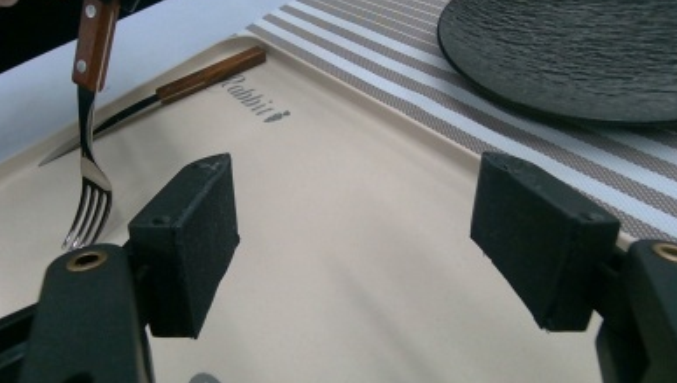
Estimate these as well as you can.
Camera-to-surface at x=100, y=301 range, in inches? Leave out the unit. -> 2.4
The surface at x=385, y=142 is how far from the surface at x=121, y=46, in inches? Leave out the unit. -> 13.5
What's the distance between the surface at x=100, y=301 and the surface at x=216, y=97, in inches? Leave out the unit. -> 11.0
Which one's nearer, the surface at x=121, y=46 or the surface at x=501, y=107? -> surface at x=501, y=107
